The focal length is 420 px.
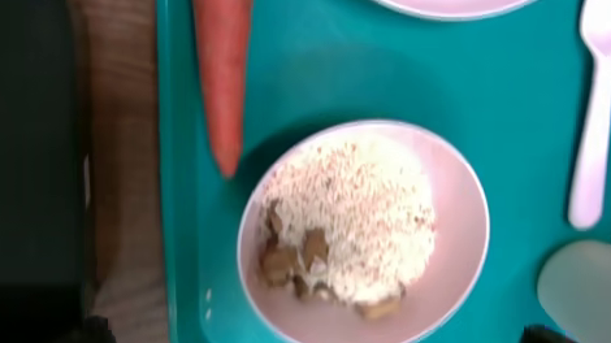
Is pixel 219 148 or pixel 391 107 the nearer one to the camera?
pixel 219 148

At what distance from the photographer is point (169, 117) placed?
7.86 inches

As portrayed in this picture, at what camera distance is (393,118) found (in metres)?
0.228

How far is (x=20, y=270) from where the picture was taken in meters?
0.221

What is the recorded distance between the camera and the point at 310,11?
20.8cm

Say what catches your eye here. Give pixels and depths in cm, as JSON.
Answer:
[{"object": "orange carrot", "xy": [222, 46], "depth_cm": 18.8}, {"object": "white bowl", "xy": [363, 237], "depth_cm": 21.9}]

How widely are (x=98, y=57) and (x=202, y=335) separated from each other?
16.1cm

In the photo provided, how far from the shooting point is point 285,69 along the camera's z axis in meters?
0.214

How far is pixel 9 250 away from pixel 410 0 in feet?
0.768

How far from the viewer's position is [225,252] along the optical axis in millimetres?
235

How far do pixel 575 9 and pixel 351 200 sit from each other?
15.9 centimetres

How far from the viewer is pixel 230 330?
0.249 m

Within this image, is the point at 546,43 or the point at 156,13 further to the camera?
the point at 546,43

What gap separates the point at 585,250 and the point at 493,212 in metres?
0.064

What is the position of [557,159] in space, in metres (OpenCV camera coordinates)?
(0.151, -0.007, 0.248)

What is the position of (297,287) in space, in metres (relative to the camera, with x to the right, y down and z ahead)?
(-0.004, 0.061, 0.217)

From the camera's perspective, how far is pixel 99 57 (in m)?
0.204
